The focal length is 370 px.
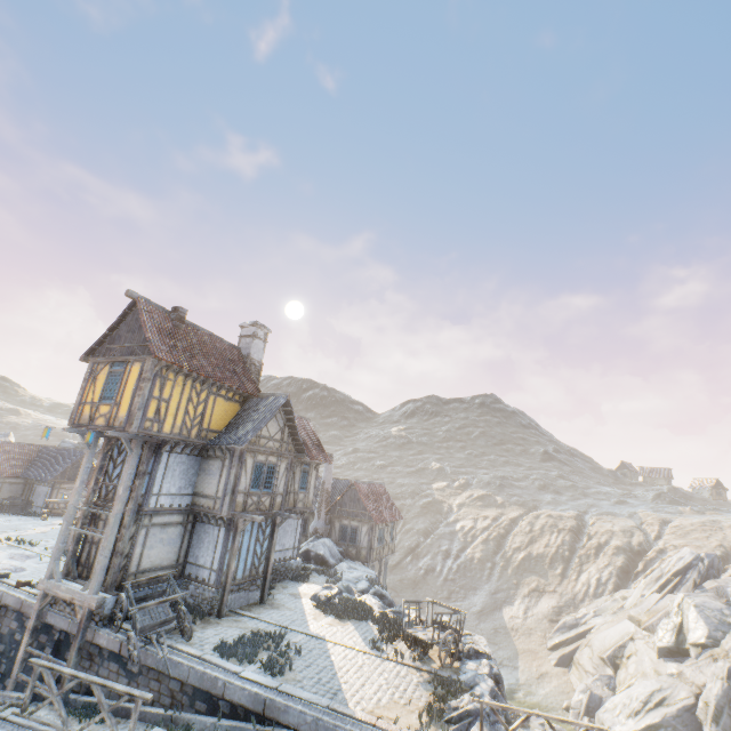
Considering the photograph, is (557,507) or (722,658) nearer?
(722,658)

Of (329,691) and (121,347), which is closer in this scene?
(329,691)

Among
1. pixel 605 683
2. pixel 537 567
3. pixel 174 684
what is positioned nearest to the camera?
pixel 174 684

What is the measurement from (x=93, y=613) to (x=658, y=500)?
302 ft

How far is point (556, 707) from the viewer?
1118 inches

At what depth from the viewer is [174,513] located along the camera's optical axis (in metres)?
16.4

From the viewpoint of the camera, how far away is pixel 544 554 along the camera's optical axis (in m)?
50.8

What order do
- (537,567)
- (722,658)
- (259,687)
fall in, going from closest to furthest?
(259,687)
(722,658)
(537,567)

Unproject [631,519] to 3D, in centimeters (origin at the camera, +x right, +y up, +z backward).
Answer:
(4403, -2547, -6059)

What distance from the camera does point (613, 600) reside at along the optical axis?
38.6m

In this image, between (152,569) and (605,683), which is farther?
(605,683)

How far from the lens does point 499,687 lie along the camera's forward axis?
1277 centimetres

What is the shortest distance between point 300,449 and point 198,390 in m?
6.52

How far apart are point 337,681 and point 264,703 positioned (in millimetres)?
2426

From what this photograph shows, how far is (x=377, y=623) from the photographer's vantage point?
16547 millimetres

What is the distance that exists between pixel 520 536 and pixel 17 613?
58.0 meters

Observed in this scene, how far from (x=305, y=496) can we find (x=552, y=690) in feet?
91.6

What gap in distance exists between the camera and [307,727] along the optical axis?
9680mm

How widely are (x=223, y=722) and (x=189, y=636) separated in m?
3.30

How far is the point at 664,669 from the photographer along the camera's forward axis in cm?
2581

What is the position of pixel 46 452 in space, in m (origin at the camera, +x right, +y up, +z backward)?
(-32.48, -8.89, -37.19)

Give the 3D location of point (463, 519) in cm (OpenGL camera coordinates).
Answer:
(1698, -2672, -6356)

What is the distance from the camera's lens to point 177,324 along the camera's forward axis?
1770cm
